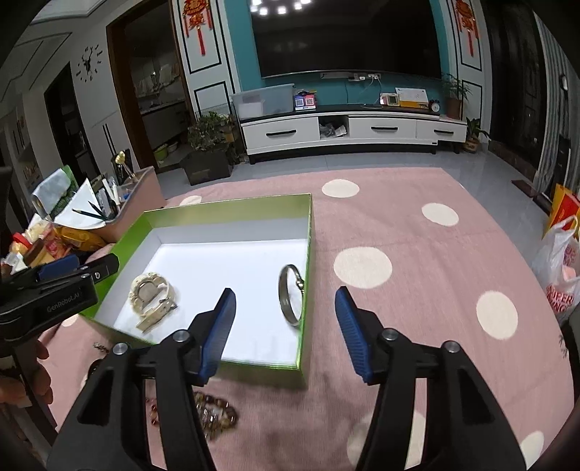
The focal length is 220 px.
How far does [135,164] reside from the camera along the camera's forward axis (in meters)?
2.13

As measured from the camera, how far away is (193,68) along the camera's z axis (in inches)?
58.18

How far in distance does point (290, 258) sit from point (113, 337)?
0.24 meters

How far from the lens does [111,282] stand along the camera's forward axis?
0.778 ft

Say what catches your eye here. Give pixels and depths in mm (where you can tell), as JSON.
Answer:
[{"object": "plastic bag", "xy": [560, 272]}, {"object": "cream watch", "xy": [152, 297], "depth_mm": 262}, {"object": "metal bangle", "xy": [290, 294]}]

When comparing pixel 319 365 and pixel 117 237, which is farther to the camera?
pixel 117 237

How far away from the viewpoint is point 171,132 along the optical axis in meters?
2.89

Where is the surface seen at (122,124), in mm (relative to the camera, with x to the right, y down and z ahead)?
(-1866, -1265, 1777)

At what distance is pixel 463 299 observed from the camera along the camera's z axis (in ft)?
0.63

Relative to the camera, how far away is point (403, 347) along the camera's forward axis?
6.6 centimetres

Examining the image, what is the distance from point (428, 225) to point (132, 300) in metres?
0.44

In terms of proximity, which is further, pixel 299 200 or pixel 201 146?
pixel 201 146

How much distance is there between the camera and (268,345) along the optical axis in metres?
0.20

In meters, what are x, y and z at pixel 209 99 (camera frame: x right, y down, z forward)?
(-0.713, -1.255, 1.686)

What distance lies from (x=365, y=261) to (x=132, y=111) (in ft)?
9.31

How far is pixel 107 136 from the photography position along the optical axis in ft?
6.05

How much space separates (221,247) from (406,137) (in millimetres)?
1840

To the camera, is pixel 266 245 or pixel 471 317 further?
pixel 266 245
